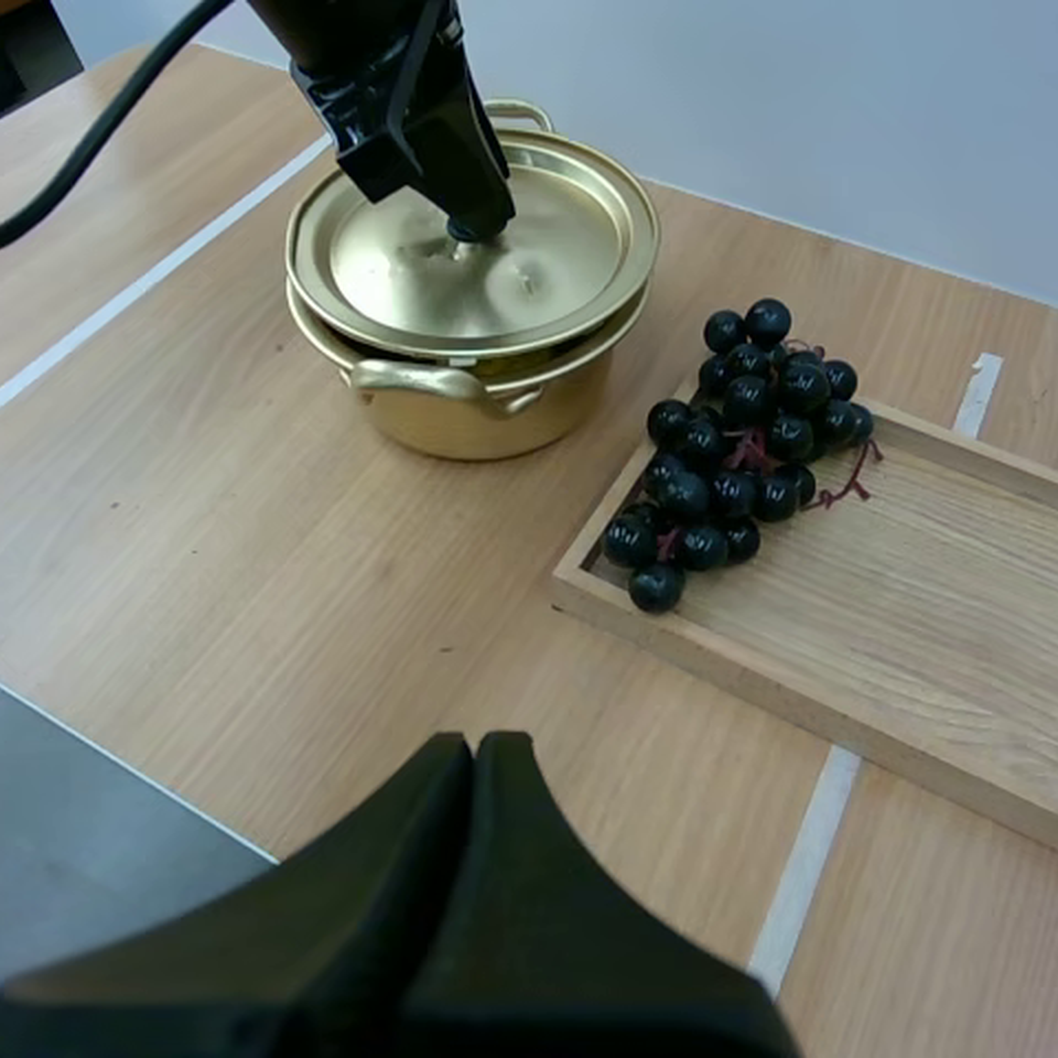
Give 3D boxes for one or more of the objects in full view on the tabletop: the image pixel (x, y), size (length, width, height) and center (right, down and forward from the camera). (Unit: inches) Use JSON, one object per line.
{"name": "gold metal pot", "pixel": [452, 413], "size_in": [5.4, 1.7, 3.6], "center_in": [-0.6, -1.9, 14.5]}

